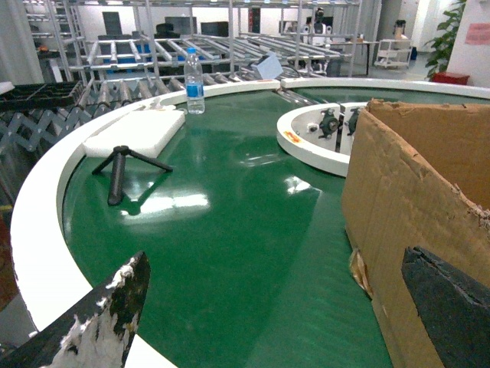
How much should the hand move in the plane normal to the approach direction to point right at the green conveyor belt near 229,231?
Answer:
0.046 m to the left and 0.245 m down
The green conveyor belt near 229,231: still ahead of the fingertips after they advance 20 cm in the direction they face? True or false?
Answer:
true
